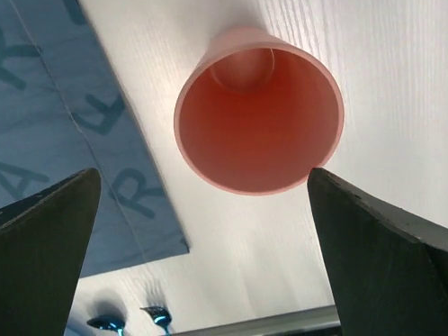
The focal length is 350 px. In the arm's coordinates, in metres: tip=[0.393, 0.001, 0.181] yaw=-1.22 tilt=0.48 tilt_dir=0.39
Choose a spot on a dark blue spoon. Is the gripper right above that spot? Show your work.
Dark blue spoon: pixel (110, 322)
Where the gripper would land: (208, 74)
Error right in the picture ≈ -0.117 m
Error up in the picture ≈ -0.311 m
Picture right, in the arm's axes = (cos(yaw), sin(yaw)) = (cos(-1.22), sin(-1.22)) = (0.344, -0.939)
Picture up, in the arm's axes = (-sin(yaw), cos(yaw)) = (0.939, 0.344)
Move = error right × picture right + error up × picture up = -0.117 × (0.344, -0.939) + (-0.311) × (0.939, 0.344) = (-0.332, 0.003) m
New position = tip + move = (0.393, 0.001) + (-0.332, 0.003) = (0.061, 0.004) m
Distance to move = √((-0.332)² + 0.003²) = 0.332 m
Lined up (within 0.02 m)? 0.332 ≥ 0.02, so no
